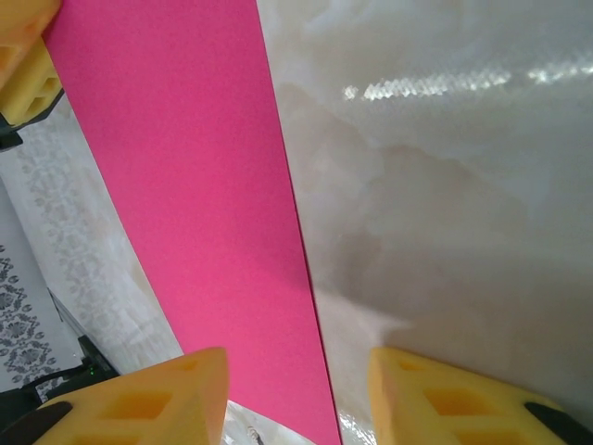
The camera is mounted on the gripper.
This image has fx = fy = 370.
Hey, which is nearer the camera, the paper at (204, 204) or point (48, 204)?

the paper at (204, 204)

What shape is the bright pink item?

It looks like a flat strip or rectangle with straight long sides.

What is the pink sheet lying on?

A pale marbled surface.

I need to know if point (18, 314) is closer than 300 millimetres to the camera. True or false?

false

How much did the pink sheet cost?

Can't tell from the photo.

